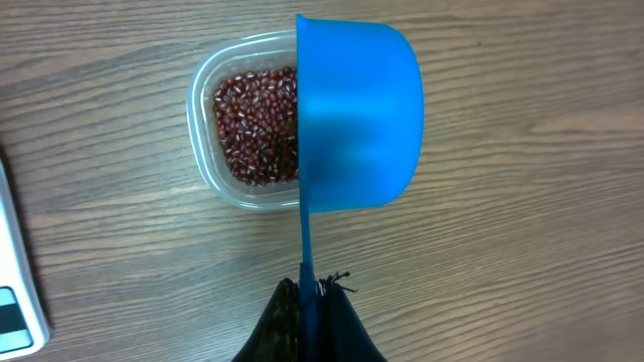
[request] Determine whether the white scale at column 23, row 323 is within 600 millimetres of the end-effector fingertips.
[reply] yes
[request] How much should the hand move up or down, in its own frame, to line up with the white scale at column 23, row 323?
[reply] down 135 millimetres
